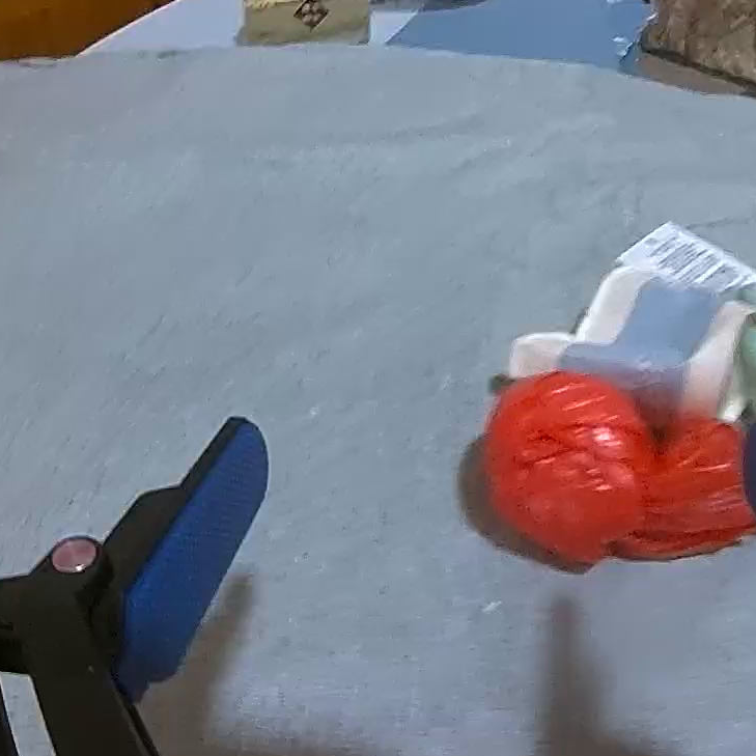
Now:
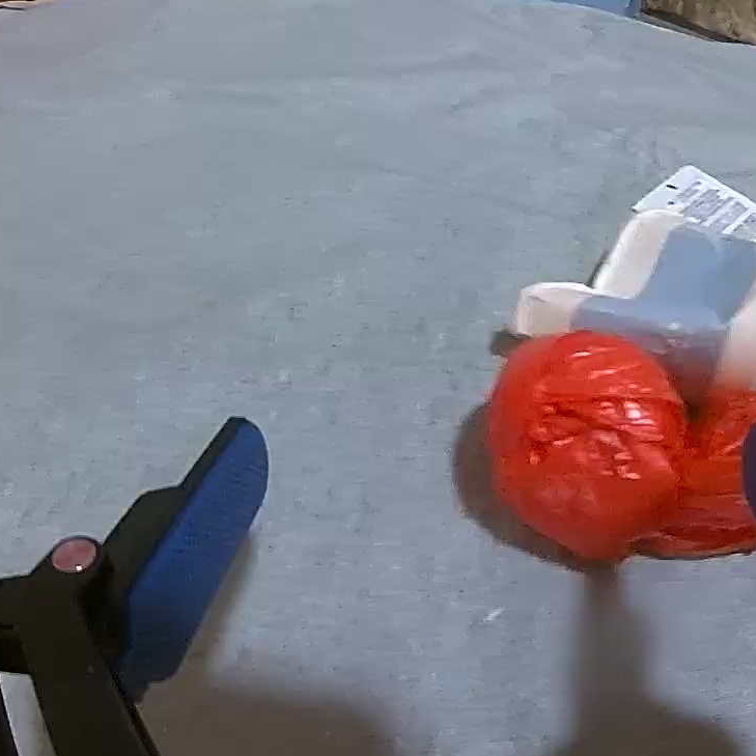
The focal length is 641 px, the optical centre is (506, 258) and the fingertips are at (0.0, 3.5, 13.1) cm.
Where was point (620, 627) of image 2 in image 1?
[597, 620]
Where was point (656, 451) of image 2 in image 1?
[623, 467]
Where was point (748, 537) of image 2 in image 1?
[709, 540]
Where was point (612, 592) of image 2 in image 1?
[590, 588]
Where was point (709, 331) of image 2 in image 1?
[674, 368]
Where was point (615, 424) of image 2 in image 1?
[587, 446]
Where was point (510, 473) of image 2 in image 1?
[504, 489]
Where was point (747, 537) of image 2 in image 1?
[708, 540]
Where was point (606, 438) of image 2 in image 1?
[580, 457]
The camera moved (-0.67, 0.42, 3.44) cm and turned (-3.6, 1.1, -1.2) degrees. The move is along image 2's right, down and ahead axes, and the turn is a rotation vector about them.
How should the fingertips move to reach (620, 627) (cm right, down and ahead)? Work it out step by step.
Match in image 1: (597, 620)
Lens distortion: noticeable, but triangulation still works here
With the camera's turn undone = (597, 620) rotated by (3.6, -1.1, 1.2) degrees = (575, 569)
Shift in y = 569 − 627 = -58 px
Pixels from centre = 569 − 258 = 311 px
Depth = (focal length × move down − pixels from centre × move ahead) / shift = (641 × 0.42 − 311 × 3.44) / (-58) = (269.22 − 1069.84) / (-58) = -800.62 / (-58) = 13.8 cm
Right of the camera ≈ 2.8 cm
Down from the camera ≈ 9.2 cm
From the fingertips = (right, down, depth) − fingertips = (2.8, 9.2, 13.8) − (0.0, 3.5, 13.1) = (2.8, 5.7, 0.7) cm
Between the fingers? no
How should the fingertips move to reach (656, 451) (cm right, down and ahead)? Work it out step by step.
Match in image 1: (623, 467)
Lens distortion: small
With the camera's turn undone = (623, 467) rotated by (3.6, -1.1, 1.2) degrees = (604, 425)
Shift in x = 604 − 656 = -52 px
Pixels from centre = 604 − 506 = 98 px
Depth = (focal length × move right − pixels from centre × move ahead) / shift = (641 × (-0.67) − 98 × 3.44) / (-52) = (-429.47 − 337.12) / (-52) = -766.59 / (-52) = 14.7 cm
Right of the camera ≈ 3.6 cm
Down from the camera ≈ 4.7 cm
From the fingertips = (right, down, depth) − fingertips = (3.6, 4.7, 14.7) − (0.0, 3.5, 13.1) = (3.6, 1.2, 1.6) cm
Between the fingers? maybe
